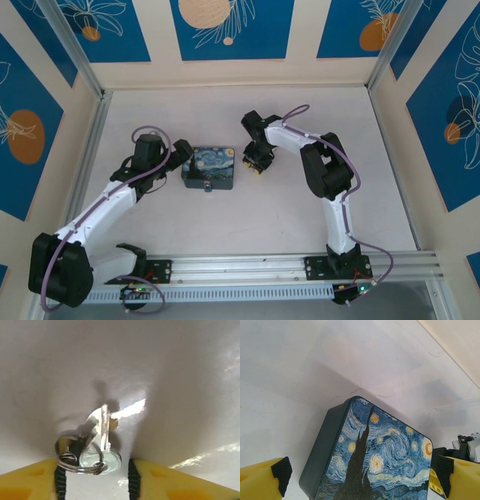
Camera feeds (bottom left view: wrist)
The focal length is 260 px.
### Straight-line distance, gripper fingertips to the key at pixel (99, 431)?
0.019 m

